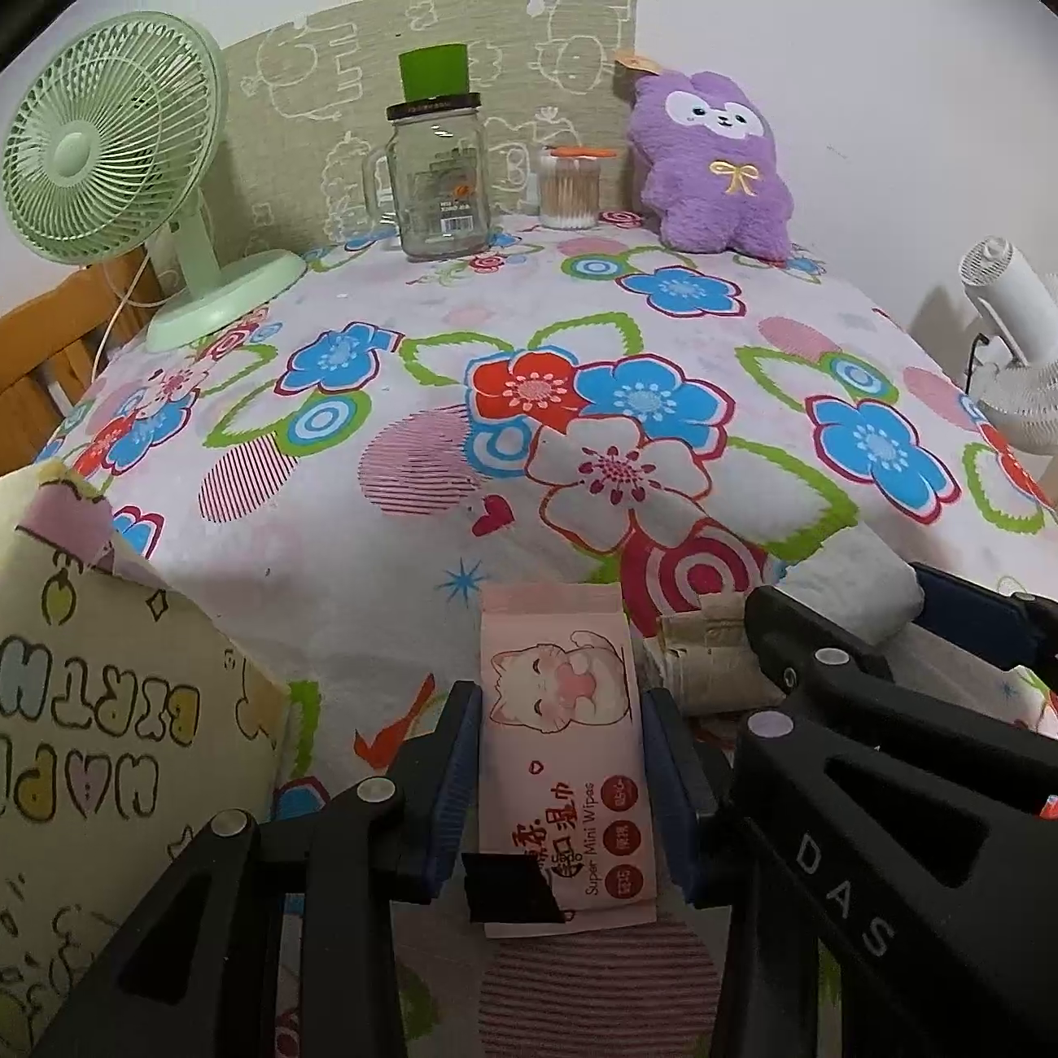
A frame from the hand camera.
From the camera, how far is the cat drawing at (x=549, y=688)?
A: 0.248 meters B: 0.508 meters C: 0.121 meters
C: 0.121 meters
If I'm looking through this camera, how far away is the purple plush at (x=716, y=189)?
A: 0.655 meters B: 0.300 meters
B: 0.300 meters
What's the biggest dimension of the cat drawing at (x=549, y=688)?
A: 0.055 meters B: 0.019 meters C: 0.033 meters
C: 0.033 meters
